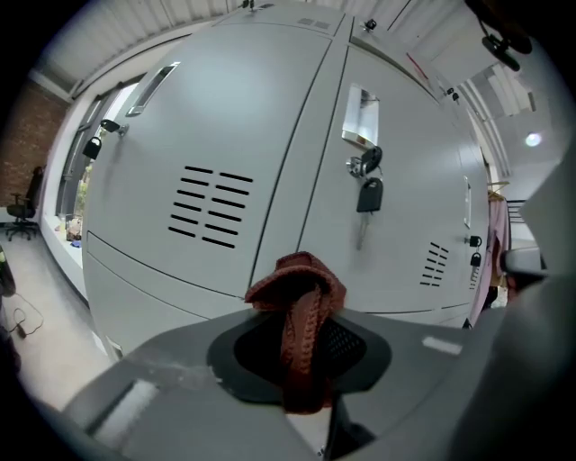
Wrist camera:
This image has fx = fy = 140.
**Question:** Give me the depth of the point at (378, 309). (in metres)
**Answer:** Approx. 0.125 m

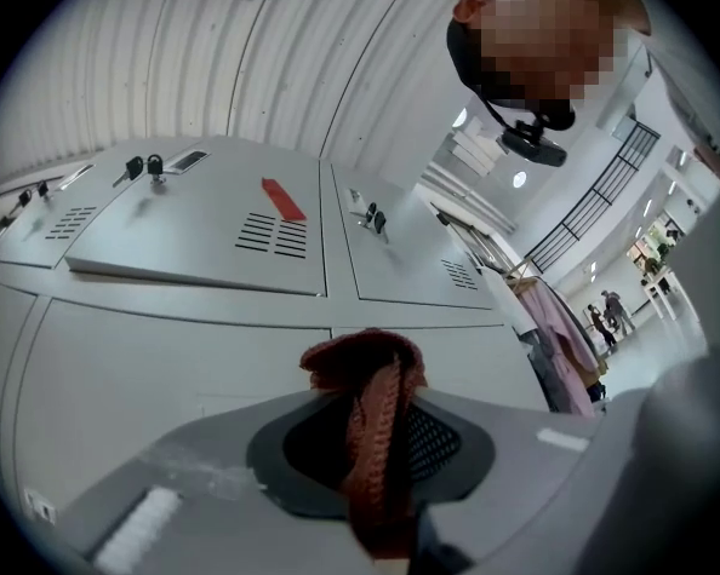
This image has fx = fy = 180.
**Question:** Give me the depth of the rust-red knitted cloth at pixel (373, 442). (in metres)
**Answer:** Approx. 0.066 m

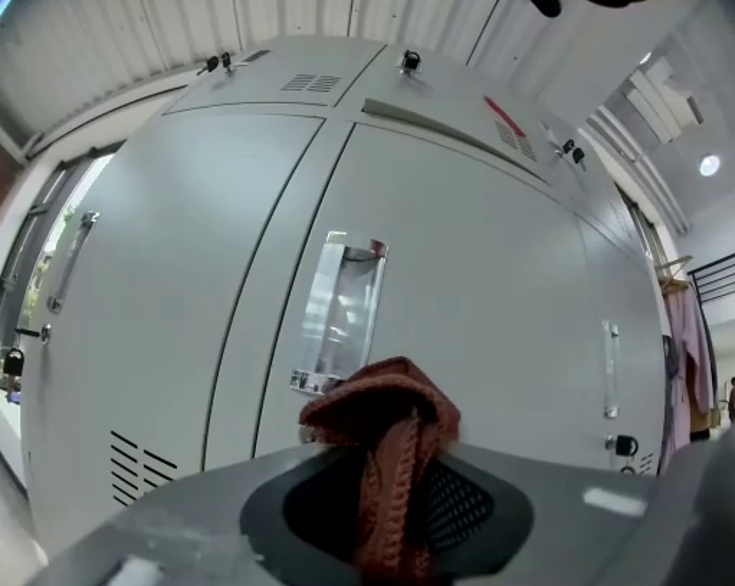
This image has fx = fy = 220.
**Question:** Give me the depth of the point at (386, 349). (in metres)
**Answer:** Approx. 0.122 m

